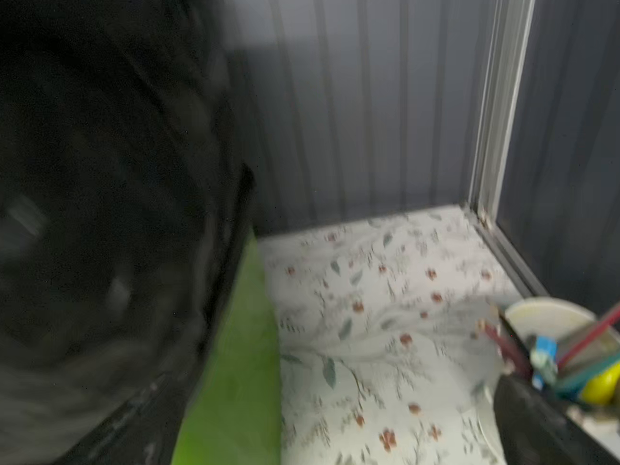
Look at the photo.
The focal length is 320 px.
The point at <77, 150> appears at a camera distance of 3.6 inches.
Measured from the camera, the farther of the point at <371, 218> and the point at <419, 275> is the point at <371, 218>.
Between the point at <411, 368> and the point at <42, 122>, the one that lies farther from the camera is the point at <411, 368>.
